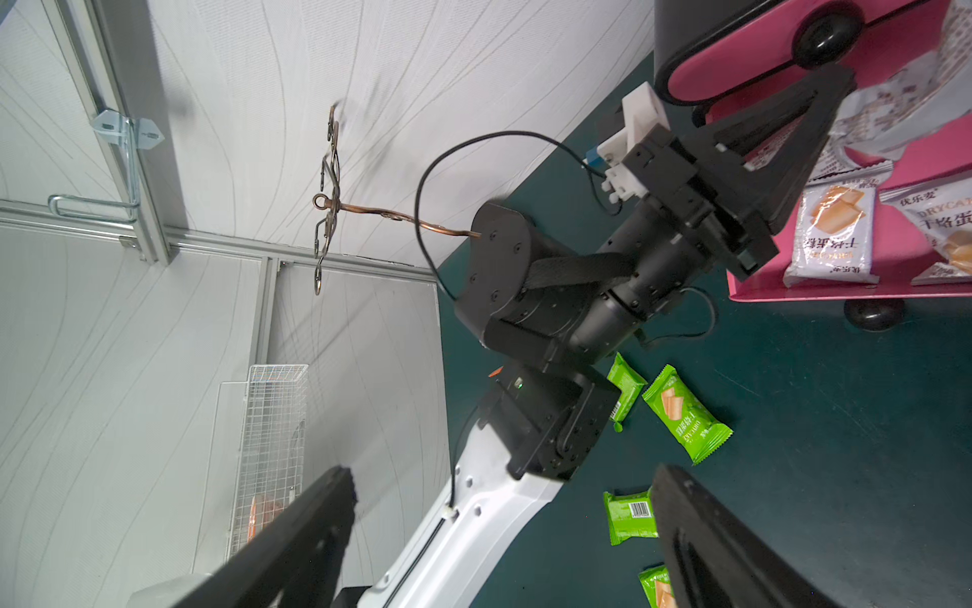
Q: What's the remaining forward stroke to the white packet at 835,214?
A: 188 mm
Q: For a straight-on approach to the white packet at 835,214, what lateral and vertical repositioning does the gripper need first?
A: 249 mm to the right, 27 mm up
